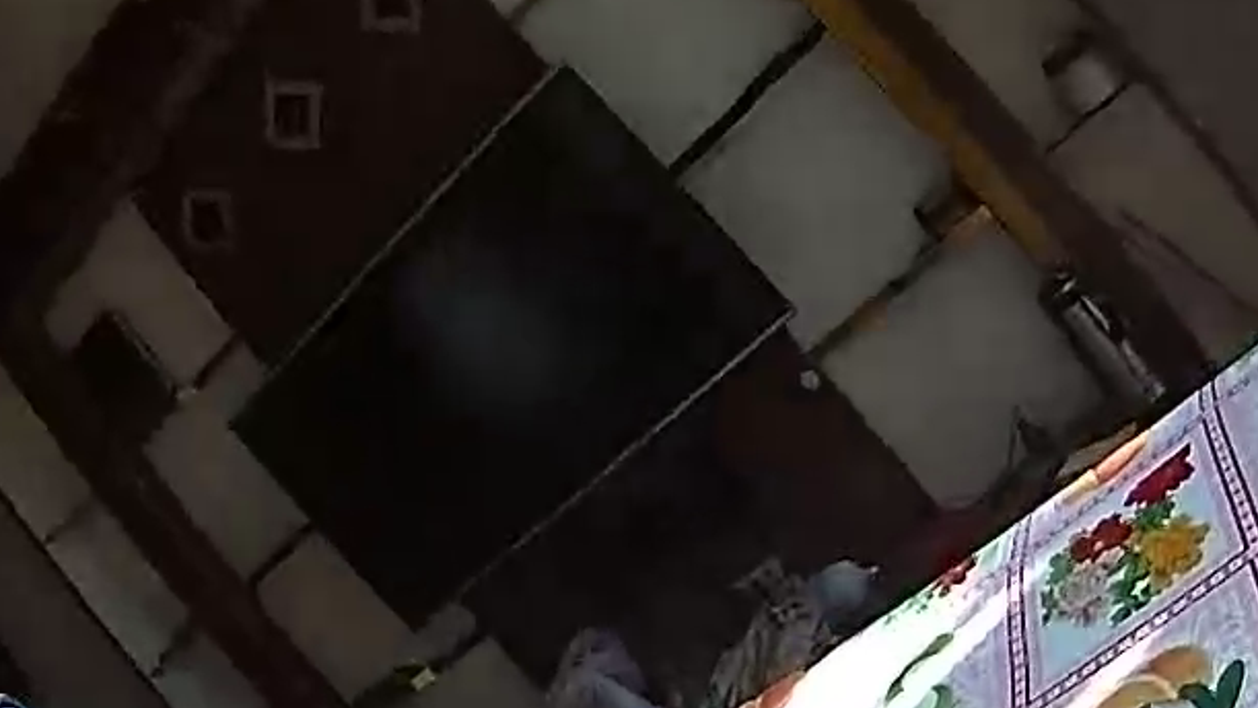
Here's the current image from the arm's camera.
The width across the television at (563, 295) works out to 72 centimeters.
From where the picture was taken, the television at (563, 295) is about 278 centimeters away.
